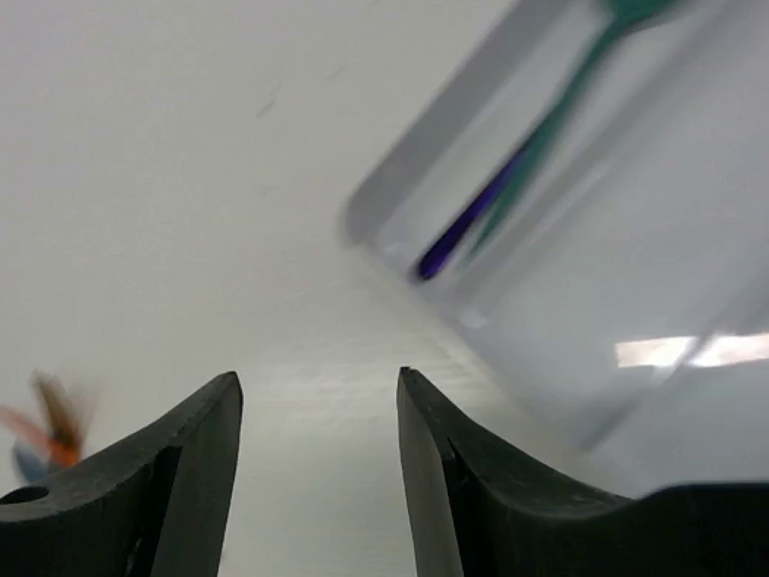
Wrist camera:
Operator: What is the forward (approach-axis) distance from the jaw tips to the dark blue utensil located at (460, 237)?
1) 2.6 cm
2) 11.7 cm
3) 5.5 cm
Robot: 2
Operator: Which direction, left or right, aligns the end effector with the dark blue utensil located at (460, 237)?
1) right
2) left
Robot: 1
